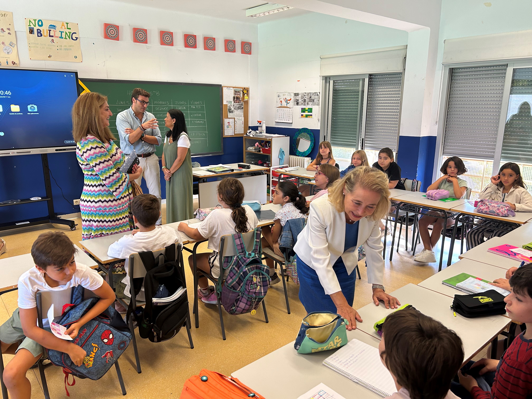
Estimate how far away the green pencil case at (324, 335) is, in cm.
138.8
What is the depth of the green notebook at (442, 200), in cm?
402.0
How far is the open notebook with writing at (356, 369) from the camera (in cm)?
133.1
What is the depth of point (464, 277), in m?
2.04
